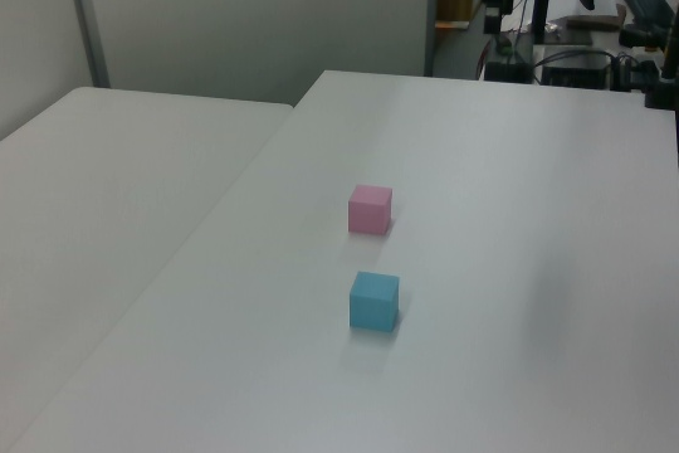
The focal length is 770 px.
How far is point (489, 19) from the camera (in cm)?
100.6
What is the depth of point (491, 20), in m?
1.006
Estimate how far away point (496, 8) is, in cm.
99.4
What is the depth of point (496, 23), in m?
1.005
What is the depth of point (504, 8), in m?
1.086
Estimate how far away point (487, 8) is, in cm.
99.9
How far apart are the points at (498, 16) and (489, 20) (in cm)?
1.2
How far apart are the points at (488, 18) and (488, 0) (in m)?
0.032
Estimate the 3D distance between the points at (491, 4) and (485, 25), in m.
0.036
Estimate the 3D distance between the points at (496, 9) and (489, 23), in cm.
1.9
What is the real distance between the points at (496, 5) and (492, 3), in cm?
1.1
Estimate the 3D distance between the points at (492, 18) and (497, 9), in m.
0.013
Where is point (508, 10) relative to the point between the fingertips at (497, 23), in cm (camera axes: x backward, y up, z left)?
-2.7, 2.7, -2.4
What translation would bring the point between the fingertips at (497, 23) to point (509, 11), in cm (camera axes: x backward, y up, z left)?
-2.7, 2.5, -2.6
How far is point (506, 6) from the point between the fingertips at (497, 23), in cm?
4.5
